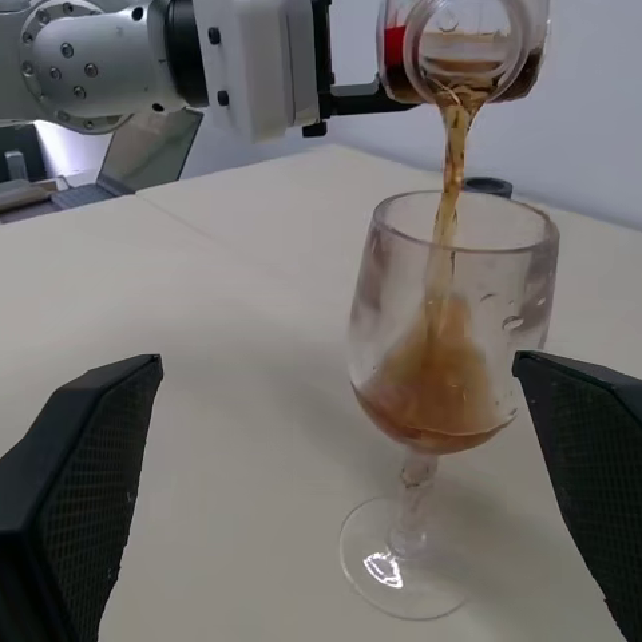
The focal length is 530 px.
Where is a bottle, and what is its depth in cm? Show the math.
Pixel: (431, 34)
Endpoints: (377, 52), (543, 52)
Size in the image = 543 - 377 = 166 px
Actual size ≈ 5.3 cm
Depth = focal length × actual size / size in the image = 530 × 5.3 / 166 = 16.9 cm
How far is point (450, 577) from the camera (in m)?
0.251
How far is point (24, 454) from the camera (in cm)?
6.5
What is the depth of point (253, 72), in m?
0.181
